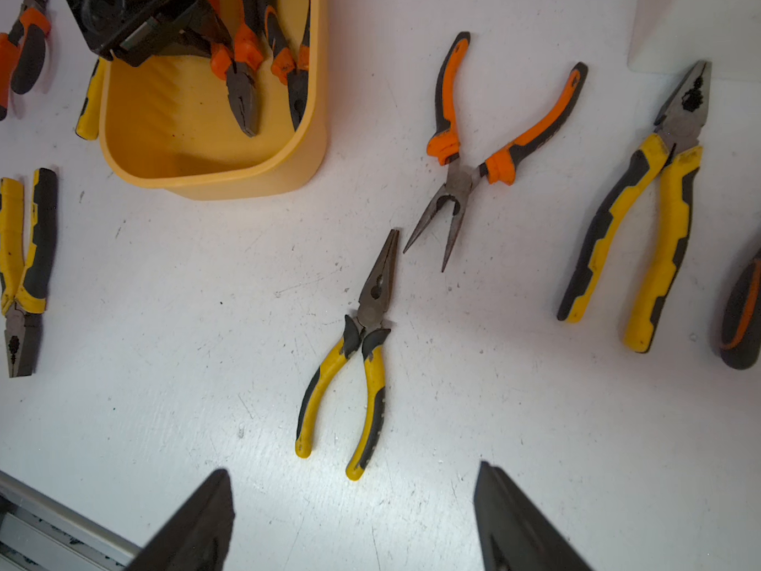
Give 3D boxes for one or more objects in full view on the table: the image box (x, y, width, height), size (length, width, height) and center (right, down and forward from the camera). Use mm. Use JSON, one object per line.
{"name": "yellow black pliers", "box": [557, 61, 154, 292], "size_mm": [180, 54, 19], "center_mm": [174, -53, 249]}

